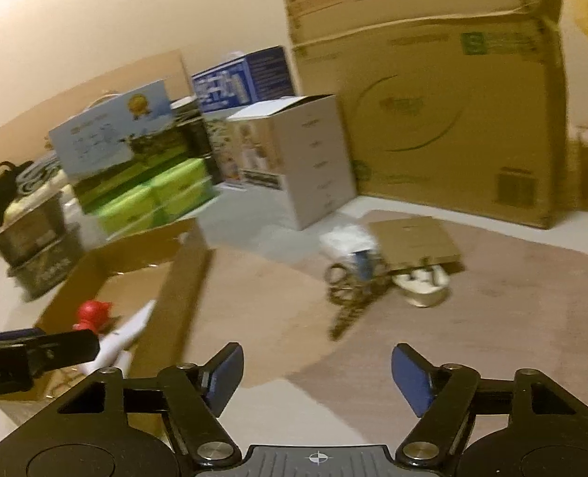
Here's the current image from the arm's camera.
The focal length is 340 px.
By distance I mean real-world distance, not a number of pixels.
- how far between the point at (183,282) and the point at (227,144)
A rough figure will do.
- Somewhere around 0.39 m.
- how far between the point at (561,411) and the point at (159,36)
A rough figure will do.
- Somewhere around 2.19 m.
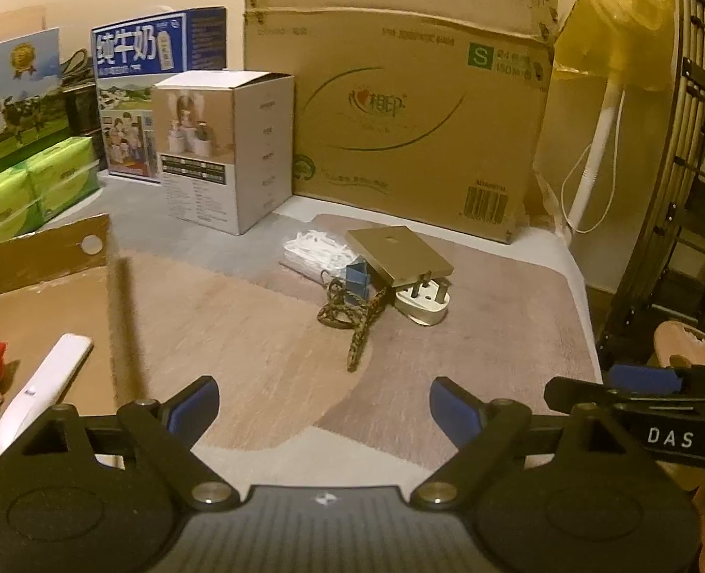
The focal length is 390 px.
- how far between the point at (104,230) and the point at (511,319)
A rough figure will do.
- Somewhere around 0.45 m.
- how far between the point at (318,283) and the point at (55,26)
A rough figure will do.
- Somewhere around 1.83 m.
